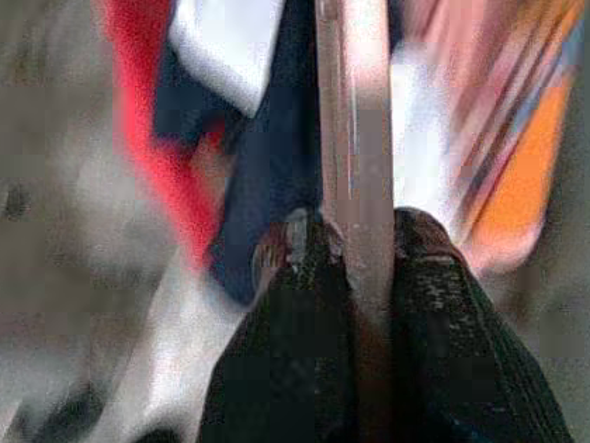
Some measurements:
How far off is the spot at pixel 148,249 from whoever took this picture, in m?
1.055 m.

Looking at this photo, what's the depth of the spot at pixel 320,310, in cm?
6.8 cm.

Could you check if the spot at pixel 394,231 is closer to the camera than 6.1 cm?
No.

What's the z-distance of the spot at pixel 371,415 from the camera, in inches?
2.8 in.

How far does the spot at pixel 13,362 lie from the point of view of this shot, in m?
0.510 m.

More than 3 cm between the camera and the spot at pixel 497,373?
Yes.

